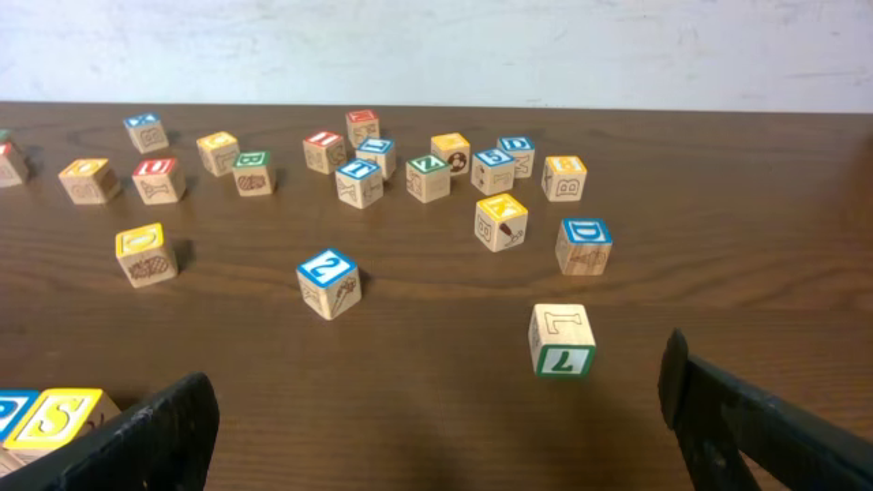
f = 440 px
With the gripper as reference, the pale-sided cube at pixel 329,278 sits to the left.
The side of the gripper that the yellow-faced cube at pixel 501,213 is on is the right.
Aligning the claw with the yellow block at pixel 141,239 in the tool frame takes 207 millimeters left and 55 millimeters down.
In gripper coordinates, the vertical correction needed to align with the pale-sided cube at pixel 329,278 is 65 millimeters down.
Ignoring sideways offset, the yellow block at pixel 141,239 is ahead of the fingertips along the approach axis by 211 millimeters.
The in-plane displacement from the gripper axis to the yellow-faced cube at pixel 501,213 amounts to 51 millimeters right and 48 millimeters down.
